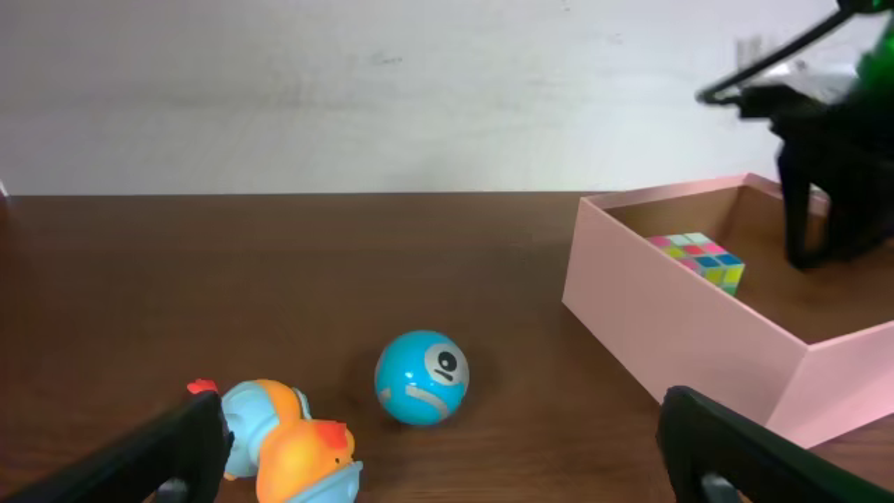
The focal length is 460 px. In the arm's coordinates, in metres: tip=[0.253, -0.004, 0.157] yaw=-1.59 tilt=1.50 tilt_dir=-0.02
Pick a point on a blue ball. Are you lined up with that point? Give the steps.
Blue ball: at (423, 368)
Going straight down, the gripper lands: below the picture
Offset right in the picture: about -0.011 m
Offset up in the picture: about 0.127 m
Picture right, in the arm's axes = (cos(yaw), sin(yaw)) = (cos(-1.59), sin(-1.59)) = (-0.019, -1.000)
Picture up, in the arm's axes = (-sin(yaw), cos(yaw)) = (1.000, -0.019)
Move = offset right * picture right + offset up * picture up = -0.011 * (-0.019, -1.000) + 0.127 * (1.000, -0.019) = (0.127, 0.009) m
New position = tip + move = (0.253, -0.004) + (0.127, 0.009) = (0.380, 0.005) m
Length of the move = sqrt(0.127^2 + 0.009^2) = 0.127 m
Lined up (within 0.02 m)? 0.127 >= 0.02, so no
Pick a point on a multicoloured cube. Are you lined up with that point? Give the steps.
Multicoloured cube: at (700, 253)
Going straight down, the gripper lands: below the picture
Offset right in the picture: about 0.208 m
Offset up in the picture: about 0.252 m
Picture right, in the arm's axes = (cos(yaw), sin(yaw)) = (cos(-1.59), sin(-1.59)) = (-0.019, -1.000)
Picture up, in the arm's axes = (-sin(yaw), cos(yaw)) = (1.000, -0.019)
Move = offset right * picture right + offset up * picture up = 0.208 * (-0.019, -1.000) + 0.252 * (1.000, -0.019) = (0.248, -0.213) m
New position = tip + move = (0.253, -0.004) + (0.248, -0.213) = (0.501, -0.217) m
Length of the move = sqrt(0.248^2 + (-0.213)^2) = 0.327 m
Lined up (within 0.02 m)? 0.327 >= 0.02, so no
